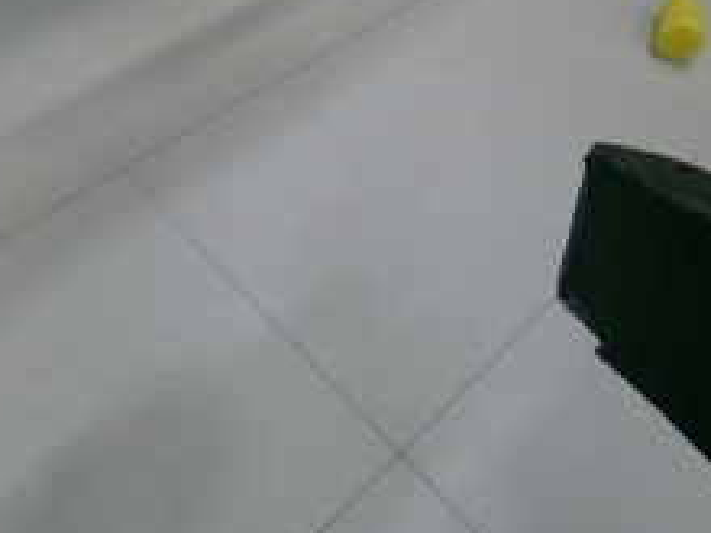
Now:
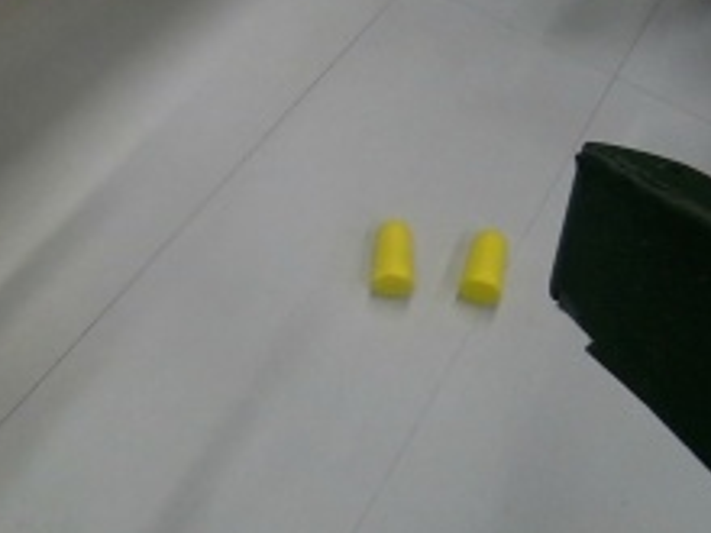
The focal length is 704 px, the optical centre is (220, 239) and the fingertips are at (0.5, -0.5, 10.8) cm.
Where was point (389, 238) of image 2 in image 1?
[678, 2]
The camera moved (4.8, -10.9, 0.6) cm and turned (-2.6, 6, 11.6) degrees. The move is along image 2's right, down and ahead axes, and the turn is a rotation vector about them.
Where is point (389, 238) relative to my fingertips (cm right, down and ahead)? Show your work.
Same point in image 1: (678, 2)
Lens distortion: small
With the camera's turn undone = (678, 2) rotated by (2.6, -6, -11.6) degrees = (531, -97)
Shift in y = -97 - 238 = -335 px
Pixels from centre = -97 - 239 = -336 px
Depth = (focal length * move down - pixels from centre * move ahead) / shift = (704 * (-10.9) - (-336) * 0.6) / (-335) = (-7673.6 - (-201.6)) / (-335) = -7472 / (-335) = 22.3 cm
Right of the camera = (x - centre x) * depth / focal length = (389 - 220) * 22.3 / 704 = 5.4 cm
Down from the camera = (y - centre y) * depth / focal length = (238 - 239) * 22.3 / 704 = 0.0 cm
From the fingertips = (right, down, depth) - fingertips = (5.4, 0.0, 22.3) - (0.5, -0.5, 10.8) = (4.9, 0.5, 11.5) cm
Would closing now pinch that exact spot? no
